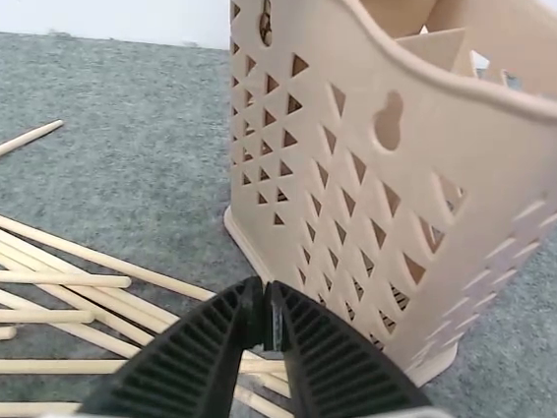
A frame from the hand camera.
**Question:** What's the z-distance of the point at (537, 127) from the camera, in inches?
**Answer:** Approximately 3.5 in.

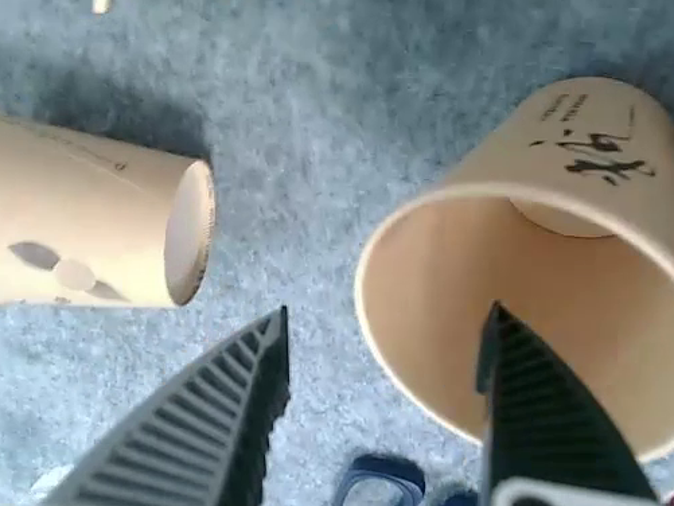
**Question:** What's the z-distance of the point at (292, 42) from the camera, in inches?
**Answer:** Approximately 7.9 in.

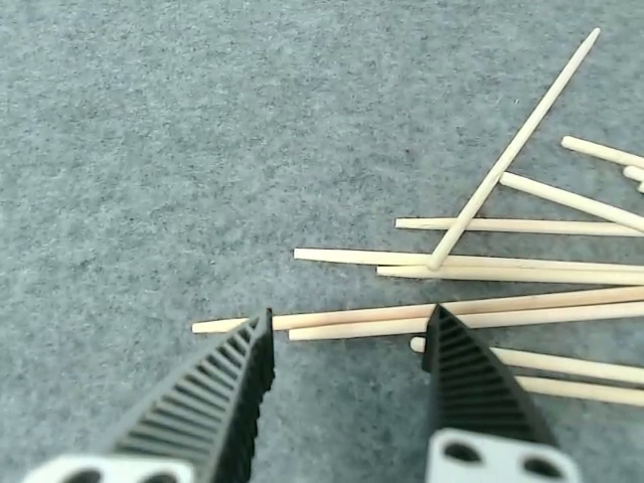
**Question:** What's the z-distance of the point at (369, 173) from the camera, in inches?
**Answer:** Approximately 8.8 in.

